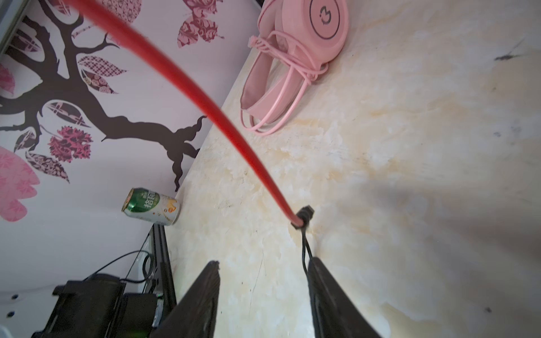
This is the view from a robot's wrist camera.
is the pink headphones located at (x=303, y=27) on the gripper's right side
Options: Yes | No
Yes
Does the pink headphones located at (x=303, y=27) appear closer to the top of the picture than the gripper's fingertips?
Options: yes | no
yes
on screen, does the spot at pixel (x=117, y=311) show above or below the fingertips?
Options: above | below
below
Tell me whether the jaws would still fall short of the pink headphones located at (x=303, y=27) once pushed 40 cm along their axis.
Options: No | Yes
No
